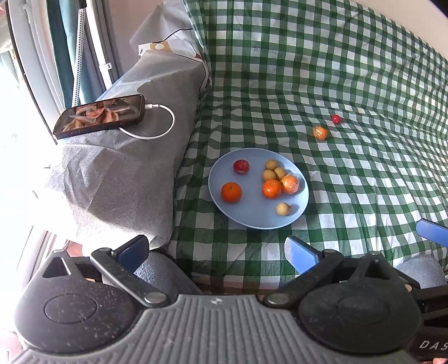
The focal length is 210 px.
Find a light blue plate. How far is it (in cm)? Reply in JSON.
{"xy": [254, 211], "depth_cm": 36.4}
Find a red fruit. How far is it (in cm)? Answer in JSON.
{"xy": [241, 166], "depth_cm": 40.7}
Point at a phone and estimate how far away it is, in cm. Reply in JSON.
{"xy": [122, 111], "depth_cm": 28.0}
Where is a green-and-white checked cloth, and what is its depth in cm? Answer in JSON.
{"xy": [288, 65], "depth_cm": 58.5}
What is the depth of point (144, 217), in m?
0.246
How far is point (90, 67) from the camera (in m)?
0.614
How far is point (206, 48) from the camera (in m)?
0.538
